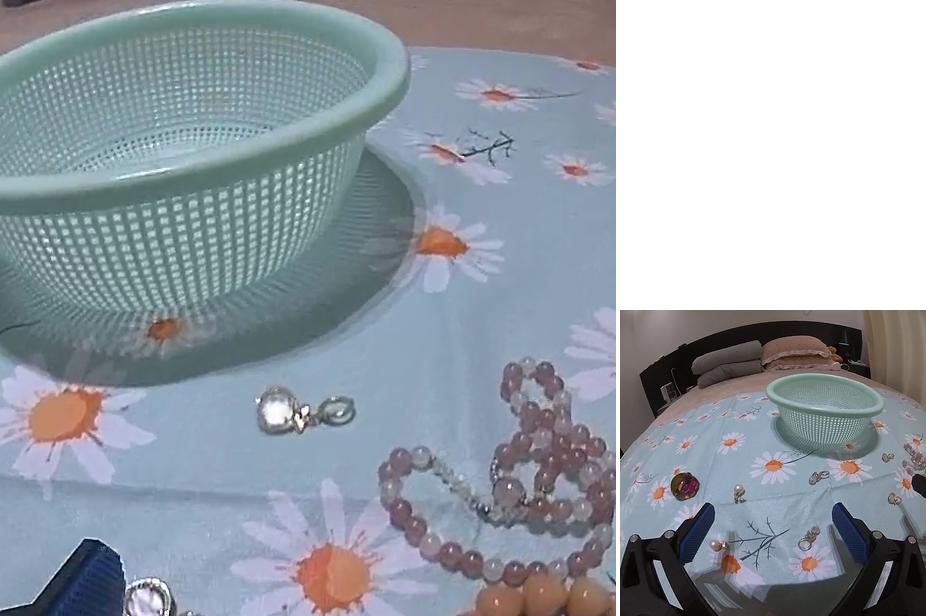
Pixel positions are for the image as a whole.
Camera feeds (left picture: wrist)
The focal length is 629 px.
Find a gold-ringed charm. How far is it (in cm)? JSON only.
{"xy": [163, 614], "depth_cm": 14.8}
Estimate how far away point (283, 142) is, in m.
0.172
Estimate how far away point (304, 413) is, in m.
0.194
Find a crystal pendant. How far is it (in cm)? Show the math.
Position in the image: (290, 410)
Opposite edges: (255, 410), (356, 410)
Apparent size = 356 - 255 = 101 px
Actual size ≈ 3.1 cm
Depth = focal length × actual size / apparent size = 629 × 3.1 / 101 = 19.3 cm
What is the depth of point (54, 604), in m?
0.082
